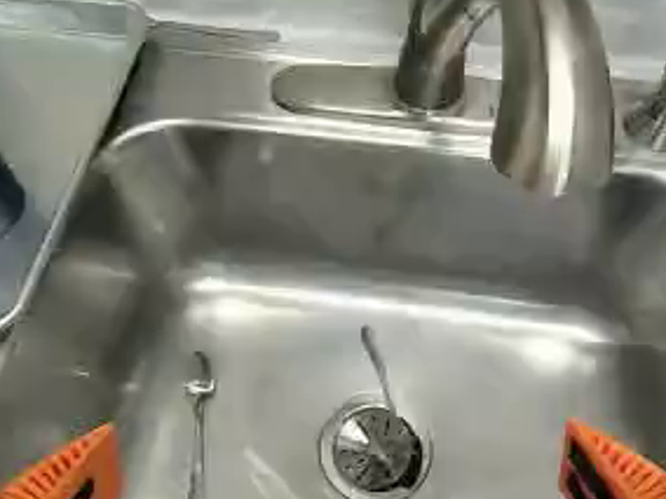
Which object has the greater depth, the point at column 458, row 361 or the metal tray at pixel column 52, row 99? Return JSON. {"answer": "point at column 458, row 361"}
Which object has the greater depth, the point at column 19, row 458 or the point at column 620, row 120? Return JSON. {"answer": "point at column 620, row 120"}
Quick one: depth of the steel sink at pixel column 503, row 429 (inches)? Return JSON. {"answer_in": 21.8}
What's the length of the vector from the point at column 113, row 373 to the metal tray at pixel column 52, row 99 (inches)? Return JSON. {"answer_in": 9.7}
Looking at this photo, what's the depth of the point at column 113, row 373 (inches)? Return JSON. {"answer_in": 20.0}
